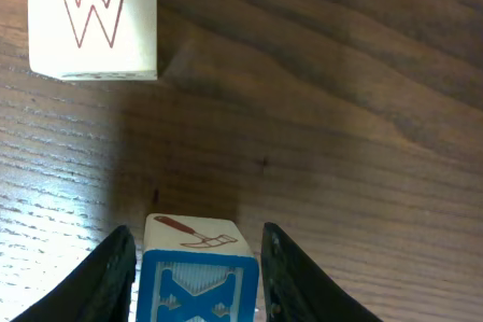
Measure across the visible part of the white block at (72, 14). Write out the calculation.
Real size ≈ 3.0 cm
Edges: (28, 14), (155, 14)
Size in the image = 155 - 28 = 127 px
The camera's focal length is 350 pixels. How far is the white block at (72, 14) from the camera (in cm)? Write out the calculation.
Distance = focal length * real size / size in the image = 350 * 3.0 / 127 = 8.3 cm
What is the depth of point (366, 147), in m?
0.12
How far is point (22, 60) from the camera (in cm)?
11.2
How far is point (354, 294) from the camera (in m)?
0.13
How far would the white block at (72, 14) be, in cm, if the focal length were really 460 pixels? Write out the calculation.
Distance = focal length * real size / size in the image = 460 * 3.0 / 127 = 10.9 cm
